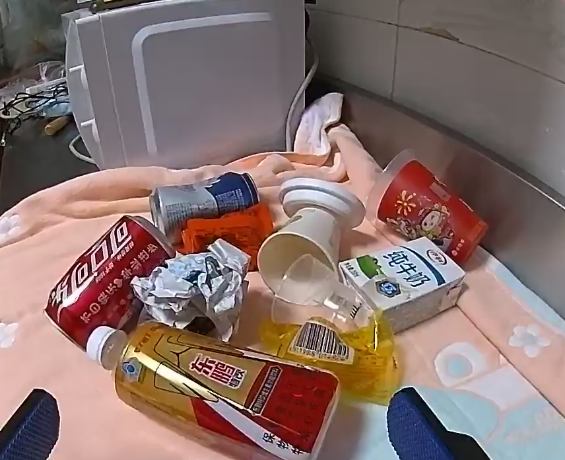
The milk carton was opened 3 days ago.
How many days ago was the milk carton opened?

The milk carton was opened 3 days ago.

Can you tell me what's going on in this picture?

An assortment of drink containers, cups, a carton and crumpled paper lies on a peach-coloured blanket, with a white appliance behind and two dark gripper tips at the bottom edge.

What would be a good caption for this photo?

Empty drink containers and litter scattered on a peach blanket.

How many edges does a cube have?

Twelve edges

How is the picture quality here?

Fairly clear, slightly soft and smeared

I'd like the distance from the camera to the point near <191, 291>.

approximately 27.1 centimetres

